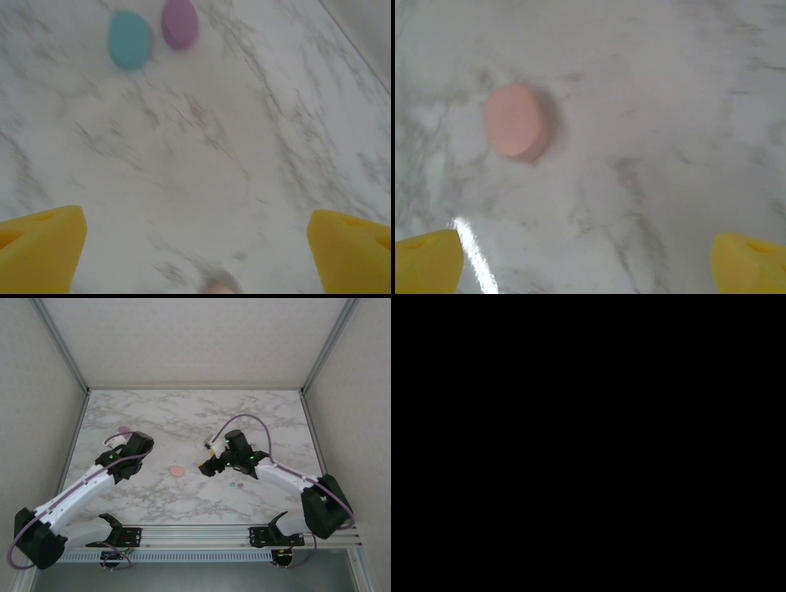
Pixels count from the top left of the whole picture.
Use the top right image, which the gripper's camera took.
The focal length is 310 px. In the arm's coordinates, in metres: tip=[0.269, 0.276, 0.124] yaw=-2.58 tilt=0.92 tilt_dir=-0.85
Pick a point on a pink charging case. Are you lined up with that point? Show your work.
Pink charging case: pixel (516, 121)
Where the gripper would land, going straight down: (621, 261)
Offset right in the image ≈ -0.068 m
Offset up in the image ≈ 0.091 m
Image right, in the arm's axes = (cos(yaw), sin(yaw)) = (cos(-2.58), sin(-2.58)) = (-0.846, -0.533)
Image up, in the arm's axes = (-sin(yaw), cos(yaw)) = (0.533, -0.846)
Move = offset right × image right + offset up × image up = -0.068 × (-0.846, -0.533) + 0.091 × (0.533, -0.846) = (0.106, -0.041) m
Goal = tip + move = (0.269, 0.276) + (0.106, -0.041) = (0.375, 0.235) m
Length of the move = √(0.106² + (-0.041)²) = 0.114 m
Lined up (within 0.02 m)? 0.114 ≥ 0.02, so no
